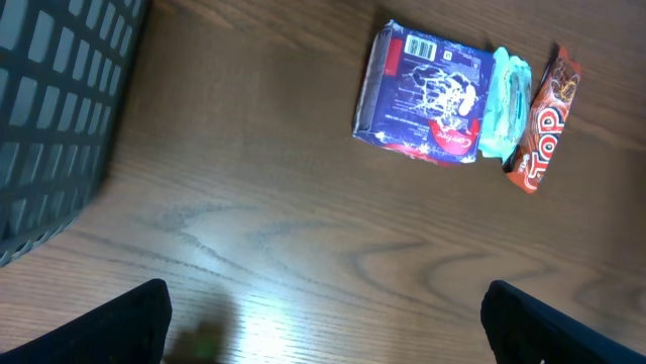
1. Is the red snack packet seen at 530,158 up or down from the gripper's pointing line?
In gripper coordinates, the vertical direction toward the red snack packet seen at 530,158 is down.
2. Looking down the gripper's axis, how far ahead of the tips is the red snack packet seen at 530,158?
About 299mm, forward only.
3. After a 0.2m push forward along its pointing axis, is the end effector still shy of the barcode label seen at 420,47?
yes
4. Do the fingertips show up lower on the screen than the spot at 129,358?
No.
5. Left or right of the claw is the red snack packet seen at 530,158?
For the red snack packet seen at 530,158, it's right.
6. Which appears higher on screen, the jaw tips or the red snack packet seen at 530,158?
The red snack packet seen at 530,158 is higher in the frame.
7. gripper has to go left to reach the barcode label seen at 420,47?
no
